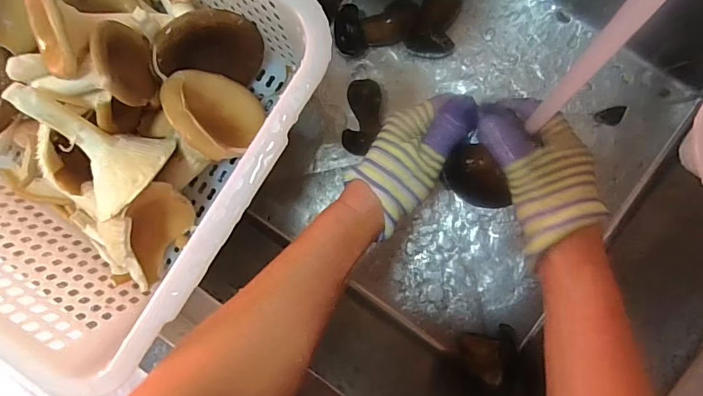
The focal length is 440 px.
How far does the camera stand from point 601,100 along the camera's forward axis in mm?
565

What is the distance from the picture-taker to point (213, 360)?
0.935ft

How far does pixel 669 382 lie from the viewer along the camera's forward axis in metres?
0.346

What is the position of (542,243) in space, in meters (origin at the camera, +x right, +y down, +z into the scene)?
(0.132, 0.031, 0.295)

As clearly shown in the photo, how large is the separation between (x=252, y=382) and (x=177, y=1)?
0.292 m

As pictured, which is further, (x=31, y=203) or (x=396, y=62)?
(x=396, y=62)

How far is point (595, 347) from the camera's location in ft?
0.905

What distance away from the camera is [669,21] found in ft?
1.658

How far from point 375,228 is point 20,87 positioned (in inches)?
10.15

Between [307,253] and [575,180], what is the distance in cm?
19.3

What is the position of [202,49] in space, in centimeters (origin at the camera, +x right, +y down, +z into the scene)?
(-11.0, -11.1, 33.4)

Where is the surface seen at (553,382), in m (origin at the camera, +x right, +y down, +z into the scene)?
(0.141, 0.128, 0.302)

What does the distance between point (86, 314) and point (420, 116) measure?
0.292 meters

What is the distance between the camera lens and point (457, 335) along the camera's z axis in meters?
0.615

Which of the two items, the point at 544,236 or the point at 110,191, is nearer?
the point at 544,236

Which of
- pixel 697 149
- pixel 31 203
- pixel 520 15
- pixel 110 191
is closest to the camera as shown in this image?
pixel 697 149

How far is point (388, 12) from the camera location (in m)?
0.580

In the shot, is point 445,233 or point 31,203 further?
point 445,233

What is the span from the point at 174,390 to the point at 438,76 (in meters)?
0.491

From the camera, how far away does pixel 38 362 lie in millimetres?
307

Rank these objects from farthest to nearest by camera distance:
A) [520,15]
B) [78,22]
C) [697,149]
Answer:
[520,15] → [78,22] → [697,149]

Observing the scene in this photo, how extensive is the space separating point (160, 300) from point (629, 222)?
551 millimetres

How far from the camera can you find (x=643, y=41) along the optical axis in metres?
0.535
